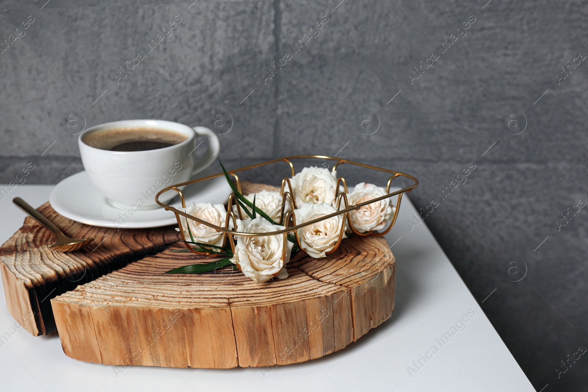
Q: What is the maximum extent of the black coffee in cup at x=133, y=138?
A: about 9.5 cm
Q: How far is the white ceramic cup at x=146, y=164 from the gold wire tray at x=291, y=199?
A: about 12.5 cm
Q: What is the length of the white ceramic cup at x=146, y=164 at its widest or tallest, whichever is longer?
A: about 11.3 cm
Q: Based on this photo, what's the distance between the white saucer at x=110, y=216 and the wooden tree stump slice at x=228, y=309?
A: about 17.0 cm
Q: Length of the white saucer (longest side)?
A: about 15.4 cm
